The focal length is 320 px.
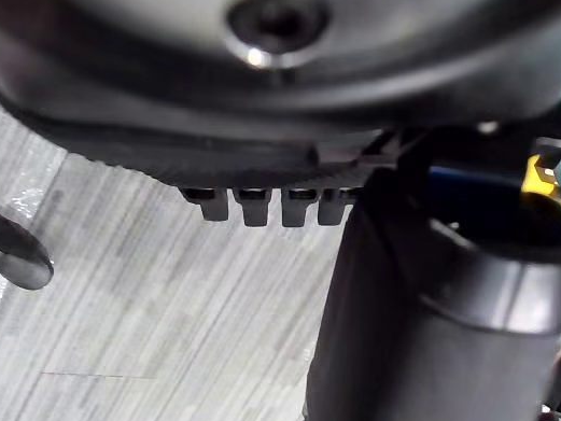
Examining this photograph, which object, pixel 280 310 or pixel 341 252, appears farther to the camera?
pixel 280 310

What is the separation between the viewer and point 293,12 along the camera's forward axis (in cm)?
4.6

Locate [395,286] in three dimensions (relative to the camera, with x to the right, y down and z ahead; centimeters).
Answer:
(1.7, 1.1, 4.7)

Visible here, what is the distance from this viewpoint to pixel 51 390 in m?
0.645

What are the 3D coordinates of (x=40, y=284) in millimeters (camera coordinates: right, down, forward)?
(-428, 133, 556)

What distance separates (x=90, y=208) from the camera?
0.582 meters

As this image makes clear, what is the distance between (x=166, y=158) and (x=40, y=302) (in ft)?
2.313

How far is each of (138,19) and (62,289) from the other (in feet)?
2.315

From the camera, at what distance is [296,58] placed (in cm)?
4.8

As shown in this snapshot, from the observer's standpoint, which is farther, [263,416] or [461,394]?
[263,416]

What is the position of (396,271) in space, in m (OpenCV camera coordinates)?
(0.017, 0.009, 0.047)

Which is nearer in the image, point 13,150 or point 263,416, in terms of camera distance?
point 13,150

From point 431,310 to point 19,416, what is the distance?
931 millimetres

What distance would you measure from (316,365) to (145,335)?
73.5 centimetres

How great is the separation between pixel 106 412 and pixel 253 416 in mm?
449

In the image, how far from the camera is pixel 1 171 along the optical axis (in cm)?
52.2

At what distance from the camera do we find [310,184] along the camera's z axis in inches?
3.45

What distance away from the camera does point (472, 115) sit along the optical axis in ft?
0.174

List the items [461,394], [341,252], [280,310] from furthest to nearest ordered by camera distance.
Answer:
[280,310]
[341,252]
[461,394]

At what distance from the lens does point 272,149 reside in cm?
6.1

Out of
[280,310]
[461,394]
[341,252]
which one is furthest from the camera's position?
[280,310]

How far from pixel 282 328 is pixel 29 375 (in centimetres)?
58.2

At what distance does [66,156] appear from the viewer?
55.4 centimetres
